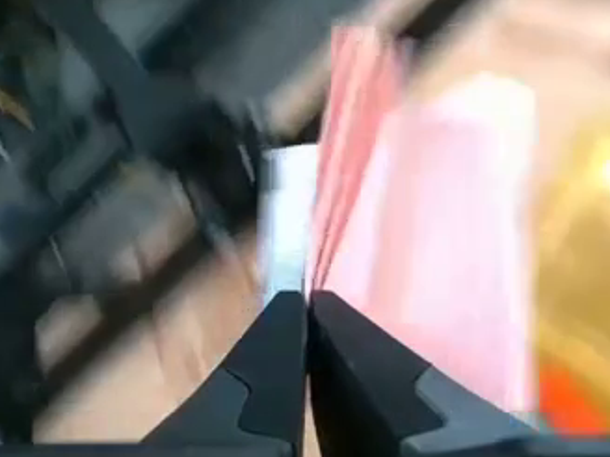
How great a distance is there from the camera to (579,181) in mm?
447

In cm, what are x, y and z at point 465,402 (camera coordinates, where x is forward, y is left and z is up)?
(6.7, -1.7, -1.9)

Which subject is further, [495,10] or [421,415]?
[495,10]

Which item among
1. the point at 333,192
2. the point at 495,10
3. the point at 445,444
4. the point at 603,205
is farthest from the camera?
the point at 495,10

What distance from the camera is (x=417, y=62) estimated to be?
69.9 centimetres

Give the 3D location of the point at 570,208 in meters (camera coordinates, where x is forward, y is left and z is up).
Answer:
(0.436, -0.184, 0.014)

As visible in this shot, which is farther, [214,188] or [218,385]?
[214,188]

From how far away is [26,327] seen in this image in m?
0.610

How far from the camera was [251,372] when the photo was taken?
0.072 m

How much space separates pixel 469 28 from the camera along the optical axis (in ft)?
2.205

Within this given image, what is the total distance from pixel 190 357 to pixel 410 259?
0.484 meters

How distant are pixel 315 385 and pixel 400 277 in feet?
0.172

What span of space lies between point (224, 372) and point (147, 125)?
56.4 centimetres

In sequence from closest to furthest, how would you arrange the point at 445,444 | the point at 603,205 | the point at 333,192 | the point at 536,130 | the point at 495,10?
the point at 445,444
the point at 333,192
the point at 603,205
the point at 536,130
the point at 495,10

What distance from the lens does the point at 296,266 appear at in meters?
0.116

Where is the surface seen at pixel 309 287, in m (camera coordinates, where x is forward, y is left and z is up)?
(0.115, -0.001, -0.011)

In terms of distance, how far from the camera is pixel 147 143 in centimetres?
59.5

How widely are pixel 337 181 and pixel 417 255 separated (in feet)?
0.089

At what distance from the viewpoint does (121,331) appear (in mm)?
682

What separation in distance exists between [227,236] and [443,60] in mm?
305

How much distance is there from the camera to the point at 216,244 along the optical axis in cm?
66.9

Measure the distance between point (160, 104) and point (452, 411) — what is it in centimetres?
59.7

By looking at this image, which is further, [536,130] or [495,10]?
[495,10]
